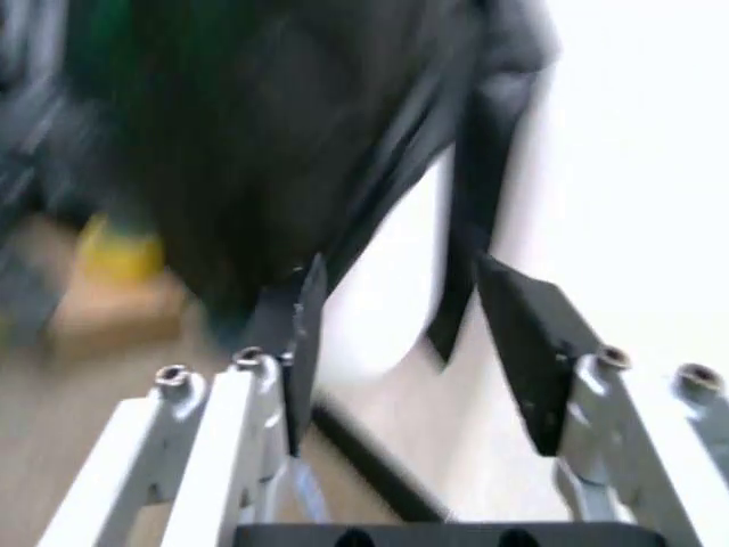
Prompt: Which of point (x=682, y=209) or point (x=32, y=348) is the shorter distance from the camera?
Response: Point (x=682, y=209).

Prompt: Depth estimate for point (x=694, y=165), please. A rough figure will do.
Response: 34 centimeters.

Prompt: Find the distance between point (x=647, y=58) and point (x=562, y=266). A rough figure will do.
Response: 17 centimeters.

